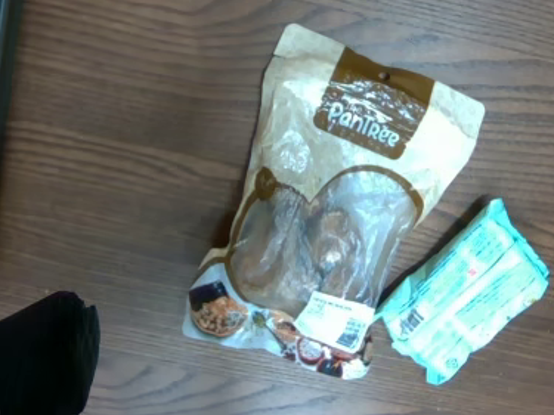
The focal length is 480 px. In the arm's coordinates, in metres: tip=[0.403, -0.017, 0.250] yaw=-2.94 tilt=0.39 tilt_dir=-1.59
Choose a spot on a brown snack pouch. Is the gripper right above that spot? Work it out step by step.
Brown snack pouch: pixel (367, 129)
Where the gripper would land: (288, 174)
Gap right in the picture ≈ 0.054 m
Gap up in the picture ≈ 0.031 m
Picture right, in the arm's axes = (cos(yaw), sin(yaw)) = (cos(-2.94), sin(-2.94)) = (-0.980, -0.200)
Picture up, in the arm's axes = (-sin(yaw), cos(yaw)) = (0.200, -0.980)
Move = gap right * picture right + gap up * picture up = 0.054 * (-0.980, -0.200) + 0.031 * (0.200, -0.980) = (-0.047, -0.041) m
New position = tip + move = (0.403, -0.017) + (-0.047, -0.041) = (0.356, -0.058) m
Length of the move = sqrt((-0.047)^2 + (-0.041)^2) = 0.062 m
Lined up (within 0.02 m)? 0.062 >= 0.02, so no
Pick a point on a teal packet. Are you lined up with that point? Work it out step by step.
Teal packet: pixel (474, 285)
Where the gripper would land: (288, 174)
Gap right in the picture ≈ 0.133 m
Gap up in the picture ≈ -0.079 m
Picture right, in the arm's axes = (cos(yaw), sin(yaw)) = (cos(-2.94), sin(-2.94)) = (-0.980, -0.200)
Picture up, in the arm's axes = (-sin(yaw), cos(yaw)) = (0.200, -0.980)
Move = gap right * picture right + gap up * picture up = 0.133 * (-0.980, -0.200) + (-0.079) * (0.200, -0.980) = (-0.146, 0.051) m
New position = tip + move = (0.403, -0.017) + (-0.146, 0.051) = (0.257, 0.034) m
Length of the move = sqrt((-0.146)^2 + 0.051^2) = 0.155 m
Lined up (within 0.02 m)? 0.155 >= 0.02, so no
